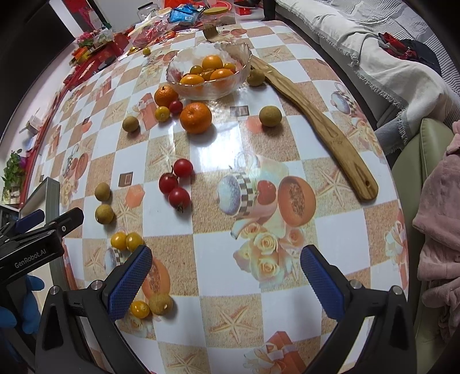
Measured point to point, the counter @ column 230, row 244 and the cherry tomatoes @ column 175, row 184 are 8.4 centimetres apart.
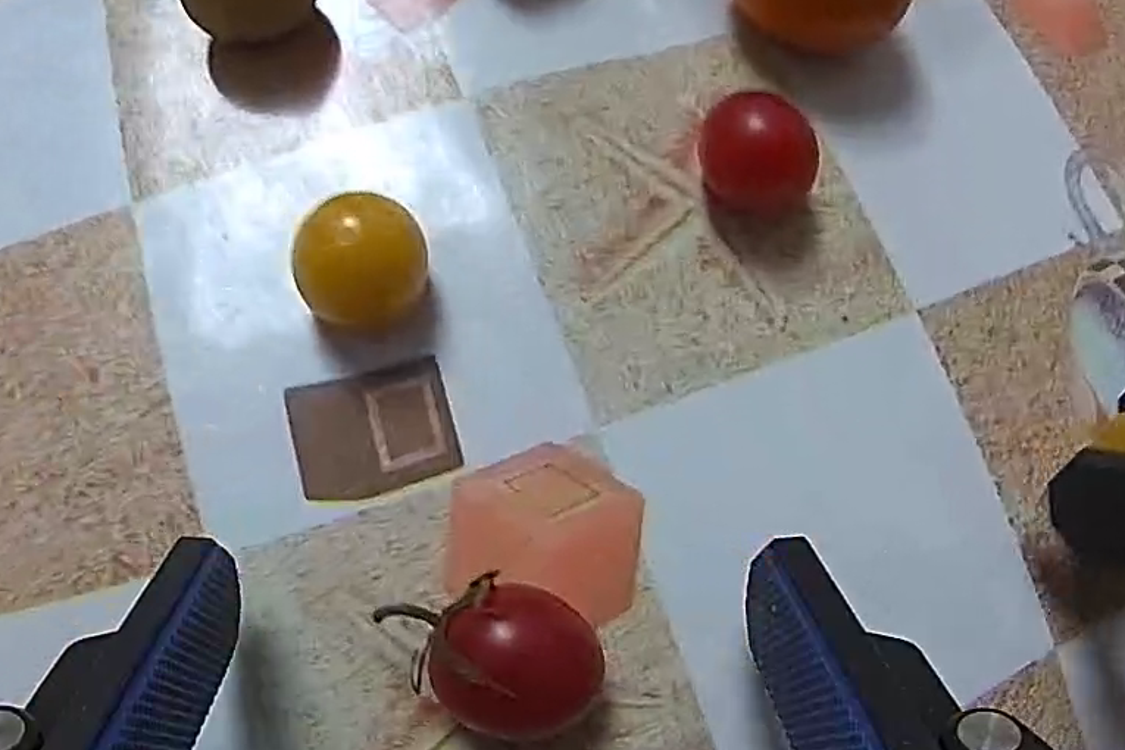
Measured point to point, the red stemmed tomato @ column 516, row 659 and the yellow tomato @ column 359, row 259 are 6.1 centimetres apart.
